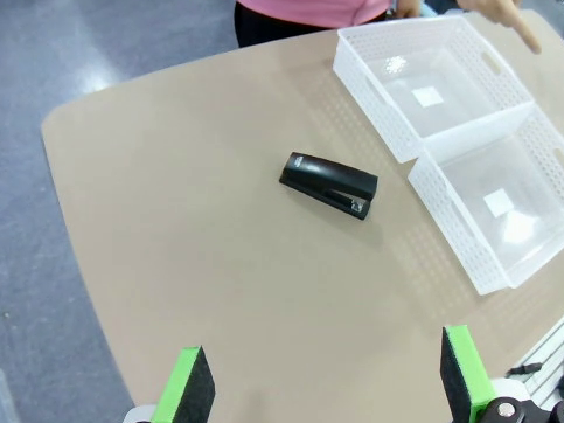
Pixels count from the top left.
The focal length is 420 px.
**Question:** What is the Euclidean distance between the spot at (466, 220) and the spot at (153, 120) (millimetres)? Roughly is fine. Spell it out.
**Answer:** Four hundred twenty-two millimetres.

**Question:** Please tell me the depth of the spot at (466, 220) as seen from the camera. Measure in millimetres. Roughly is fine. Spell it out.
**Answer:** Four hundred eighty millimetres.

**Question:** How far away does the spot at (11, 265) sit from the point where this was shot (millimetres)? Roughly is fine. Spell it out.
**Answer:** One thousand two hundred ninety-one millimetres.

**Question:** Give the depth of the spot at (241, 164) relative to the camera. Measure in millimetres. Roughly is fine. Spell it out.
**Answer:** Five hundred thirty-nine millimetres.

**Question:** Report the point-to-point distance between the spot at (232, 127) and the spot at (119, 363). Measure in millimetres. Roughly is fine. Spell it out.
**Answer:** Three hundred thirty-one millimetres.

**Question:** the spot at (232, 127) further than 300 millimetres from cam
Return a boolean.
**Answer:** True

**Question:** How far do you reckon the spot at (241, 164) is from the spot at (227, 94) (millimetres)? Roughly is fine. Spell it out.
**Answer:** One hundred twenty millimetres.

**Question:** Range to the spot at (119, 363) (millimetres)? Roughly is fine. Spell it out.
**Answer:** Four hundred seven millimetres.

